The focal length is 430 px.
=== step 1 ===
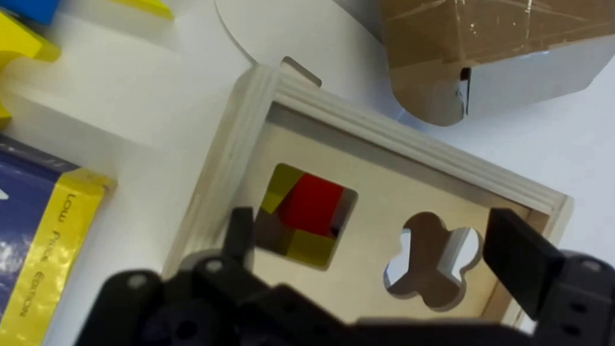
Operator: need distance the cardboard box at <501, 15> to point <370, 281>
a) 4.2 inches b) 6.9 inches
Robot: b
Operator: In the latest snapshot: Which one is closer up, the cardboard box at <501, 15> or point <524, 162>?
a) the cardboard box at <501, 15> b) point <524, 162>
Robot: a
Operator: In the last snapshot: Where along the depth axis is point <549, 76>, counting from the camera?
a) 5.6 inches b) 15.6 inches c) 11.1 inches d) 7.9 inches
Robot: c
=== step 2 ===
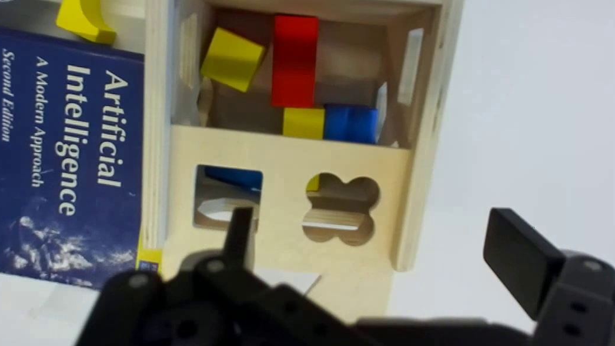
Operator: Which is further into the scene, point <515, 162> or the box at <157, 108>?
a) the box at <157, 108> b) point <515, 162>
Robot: b
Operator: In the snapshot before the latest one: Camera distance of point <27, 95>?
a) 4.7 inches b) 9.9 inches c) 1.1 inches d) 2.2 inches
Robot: b
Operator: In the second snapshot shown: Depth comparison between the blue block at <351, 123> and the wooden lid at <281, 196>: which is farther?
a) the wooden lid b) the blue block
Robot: b
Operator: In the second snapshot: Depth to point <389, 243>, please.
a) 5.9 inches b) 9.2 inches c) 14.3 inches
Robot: b
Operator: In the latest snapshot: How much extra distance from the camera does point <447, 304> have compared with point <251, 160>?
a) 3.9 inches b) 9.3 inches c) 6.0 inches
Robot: c
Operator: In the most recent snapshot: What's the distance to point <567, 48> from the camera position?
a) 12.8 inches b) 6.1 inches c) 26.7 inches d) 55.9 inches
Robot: a
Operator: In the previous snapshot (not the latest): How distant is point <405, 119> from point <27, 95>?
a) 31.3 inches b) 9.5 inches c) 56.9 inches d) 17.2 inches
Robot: b
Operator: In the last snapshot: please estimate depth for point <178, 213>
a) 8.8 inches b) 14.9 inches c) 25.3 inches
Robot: a
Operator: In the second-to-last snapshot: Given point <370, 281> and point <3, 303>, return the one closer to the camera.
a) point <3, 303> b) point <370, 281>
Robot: b
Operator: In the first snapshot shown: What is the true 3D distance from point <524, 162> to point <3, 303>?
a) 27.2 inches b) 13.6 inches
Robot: b
